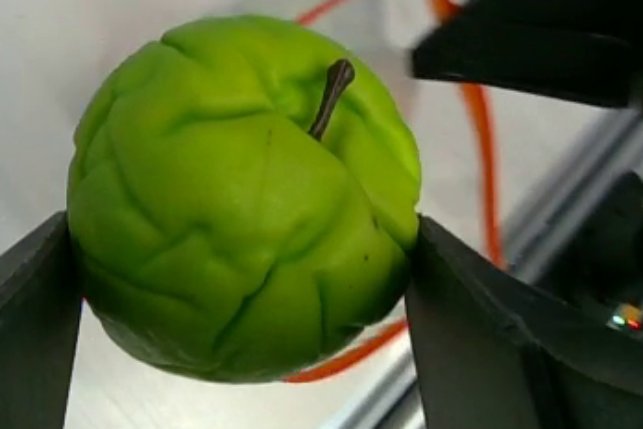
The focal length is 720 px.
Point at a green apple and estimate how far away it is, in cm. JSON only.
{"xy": [246, 167], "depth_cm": 11.3}
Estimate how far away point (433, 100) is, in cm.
60.3
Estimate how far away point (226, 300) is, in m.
0.113
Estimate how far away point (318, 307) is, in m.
0.117
